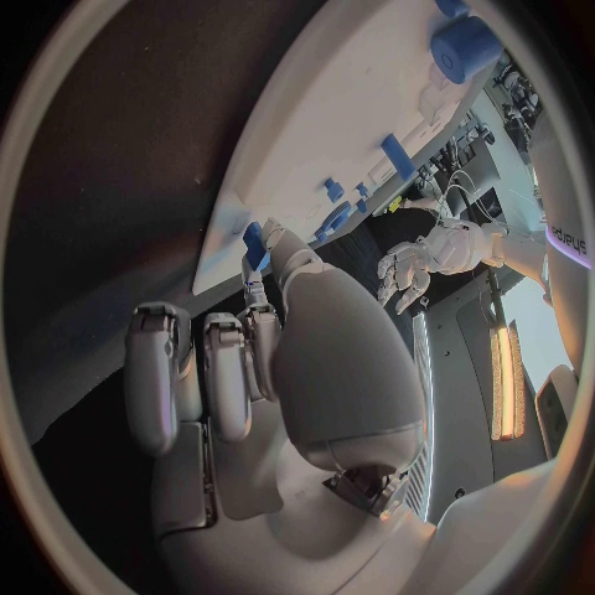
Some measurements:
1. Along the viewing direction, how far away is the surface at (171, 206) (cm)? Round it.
6 cm
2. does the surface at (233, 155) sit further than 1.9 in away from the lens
yes
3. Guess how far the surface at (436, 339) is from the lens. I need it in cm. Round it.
191 cm
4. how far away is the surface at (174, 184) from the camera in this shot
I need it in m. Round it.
0.06 m
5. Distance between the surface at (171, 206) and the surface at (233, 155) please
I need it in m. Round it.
0.04 m
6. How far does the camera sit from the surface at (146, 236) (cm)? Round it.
6 cm
